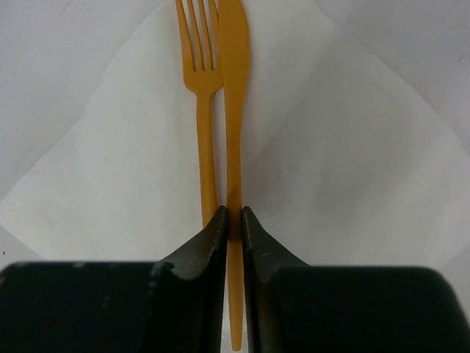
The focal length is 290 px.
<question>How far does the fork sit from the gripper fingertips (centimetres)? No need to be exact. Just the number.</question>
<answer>7</answer>
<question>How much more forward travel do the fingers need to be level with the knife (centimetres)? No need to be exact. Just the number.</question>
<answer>6</answer>
